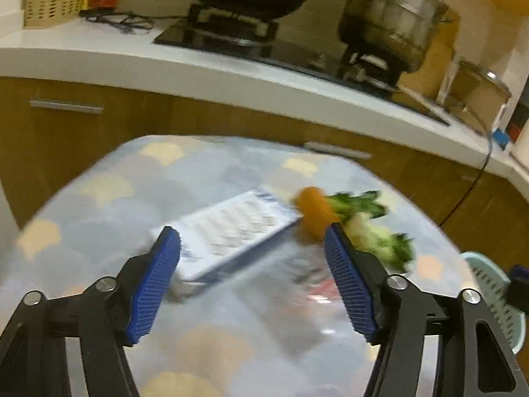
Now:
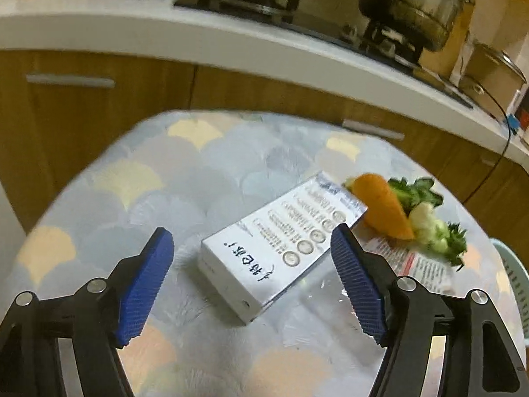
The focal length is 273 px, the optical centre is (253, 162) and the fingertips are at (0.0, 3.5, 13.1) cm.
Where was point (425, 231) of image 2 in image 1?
[362, 239]
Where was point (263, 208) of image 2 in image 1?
[203, 212]
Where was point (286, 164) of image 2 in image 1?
[239, 179]
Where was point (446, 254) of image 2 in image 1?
[392, 262]
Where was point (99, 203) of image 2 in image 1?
[82, 207]
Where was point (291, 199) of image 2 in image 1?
[228, 205]
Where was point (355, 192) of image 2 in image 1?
[299, 203]
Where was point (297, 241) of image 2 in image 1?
[226, 238]
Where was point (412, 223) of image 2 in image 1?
[350, 231]
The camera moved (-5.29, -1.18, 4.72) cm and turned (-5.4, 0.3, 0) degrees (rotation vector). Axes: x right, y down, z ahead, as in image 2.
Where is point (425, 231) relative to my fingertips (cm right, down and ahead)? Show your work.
In image 1: (362, 239)
Lens distortion: too large to triangulate
Estimated depth ≈ 22.2 cm
Right of the camera ≈ 16.8 cm
Down from the camera ≈ 6.8 cm
Offset = (right, down, depth) - fingertips = (16.8, 6.8, 22.2) - (0.0, 3.5, 13.1) = (16.8, 3.3, 9.1) cm
Would closing now pinch that exact spot? no
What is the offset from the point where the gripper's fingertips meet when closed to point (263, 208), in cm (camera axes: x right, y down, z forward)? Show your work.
In image 1: (203, 212)
Lens distortion: small
With the camera's turn undone = (203, 212) rotated by (5.4, -0.3, 0) degrees = (202, 186)
Shift in x = 202 - 263 = -61 px
Pixels from centre = 202 - 253 = -51 px
Depth = (focal length * move right - pixels from centre * move ahead) / shift = (273 * (-5.29) - (-51) * 4.72) / (-61) = (-1444.17 - (-240.72)) / (-61) = -1203.45 / (-61) = 19.7 cm
Right of the camera = (x - centre x) * depth / focal length = (263 - 253) * 19.7 / 273 = 0.7 cm
Down from the camera = (y - centre y) * depth / focal length = (208 - 162) * 19.7 / 273 = 3.3 cm
Offset = (right, down, depth) - fingertips = (0.7, 3.3, 19.7) - (0.0, 3.5, 13.1) = (0.7, -0.2, 6.6) cm
Would closing now pinch that exact spot? no
